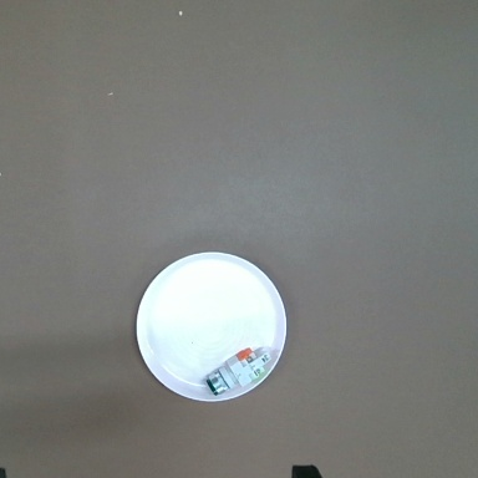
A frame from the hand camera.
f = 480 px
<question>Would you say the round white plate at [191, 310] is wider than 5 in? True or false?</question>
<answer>True.</answer>
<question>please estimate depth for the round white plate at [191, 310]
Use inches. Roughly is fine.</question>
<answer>24</answer>
